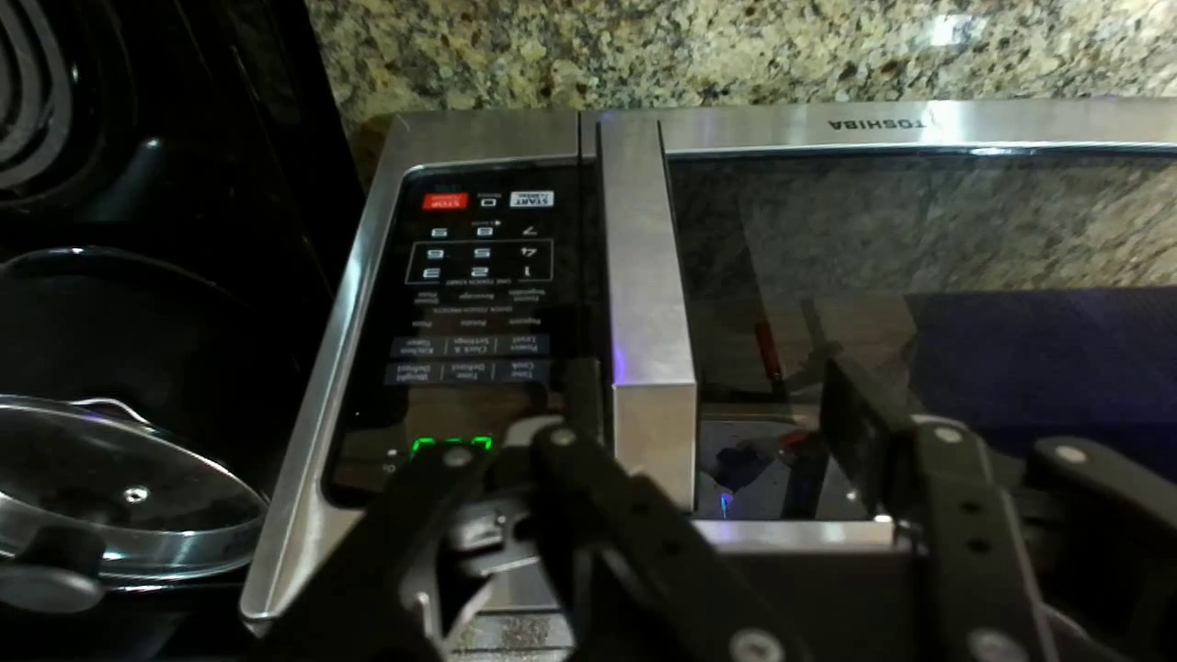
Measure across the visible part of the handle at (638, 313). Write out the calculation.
Physical span ≈ 2.3 cm
Endpoints: (609, 315), (685, 311)
Span in the image = √((685 − 609)² + (315 − 311)²) = 76 px
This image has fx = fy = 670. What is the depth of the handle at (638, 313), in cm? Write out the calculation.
Distance = focal length × physical span ÷ span in the image = 670 × 2.3 ÷ 76 = 20.3 cm
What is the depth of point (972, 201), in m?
0.304
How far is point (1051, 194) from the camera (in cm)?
30.7
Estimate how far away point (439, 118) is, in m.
0.346
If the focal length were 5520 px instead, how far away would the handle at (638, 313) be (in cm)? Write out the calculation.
Distance = focal length × physical span ÷ span in the image = 5520 × 2.3 ÷ 76 = 167.1 cm
